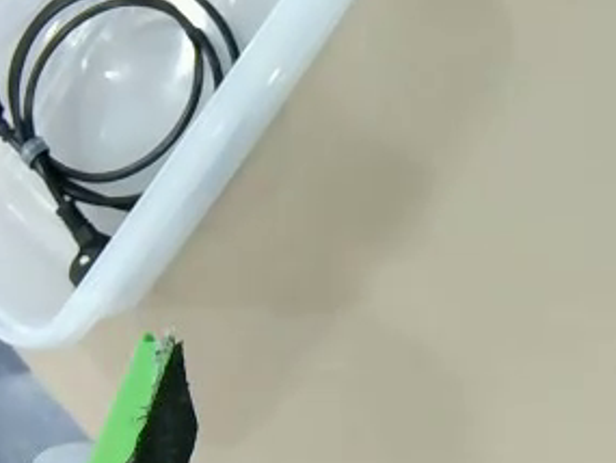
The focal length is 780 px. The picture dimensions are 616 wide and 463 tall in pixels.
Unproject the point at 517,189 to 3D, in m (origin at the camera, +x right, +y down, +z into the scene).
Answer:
(0.125, -0.024, 0.456)

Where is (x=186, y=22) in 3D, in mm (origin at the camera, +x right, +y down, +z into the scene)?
(-78, -130, 481)

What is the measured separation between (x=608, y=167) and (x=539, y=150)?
0.043m

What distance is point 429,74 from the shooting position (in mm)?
474

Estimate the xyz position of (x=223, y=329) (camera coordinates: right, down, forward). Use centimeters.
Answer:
(-5.4, 6.3, 49.7)

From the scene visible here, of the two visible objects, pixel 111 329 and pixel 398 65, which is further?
pixel 111 329

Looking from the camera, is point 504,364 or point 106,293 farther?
point 504,364

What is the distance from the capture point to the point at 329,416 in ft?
1.562

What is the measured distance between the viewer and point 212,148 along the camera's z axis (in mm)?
404

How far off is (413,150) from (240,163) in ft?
0.365

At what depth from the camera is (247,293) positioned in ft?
1.624

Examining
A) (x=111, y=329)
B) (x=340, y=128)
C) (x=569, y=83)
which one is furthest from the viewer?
(x=111, y=329)

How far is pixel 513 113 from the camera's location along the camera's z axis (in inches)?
18.09

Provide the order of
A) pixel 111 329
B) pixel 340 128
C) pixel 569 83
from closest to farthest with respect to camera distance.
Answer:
1. pixel 569 83
2. pixel 340 128
3. pixel 111 329

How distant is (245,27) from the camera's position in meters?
0.501

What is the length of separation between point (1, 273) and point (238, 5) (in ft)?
0.757

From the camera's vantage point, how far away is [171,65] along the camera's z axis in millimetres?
512

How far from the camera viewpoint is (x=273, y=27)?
38.4cm

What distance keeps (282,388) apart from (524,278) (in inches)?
6.43

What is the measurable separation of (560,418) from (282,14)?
280 mm

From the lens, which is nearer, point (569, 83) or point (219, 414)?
point (569, 83)

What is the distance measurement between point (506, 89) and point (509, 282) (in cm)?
11.7

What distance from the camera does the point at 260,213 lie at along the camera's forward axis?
0.496 metres
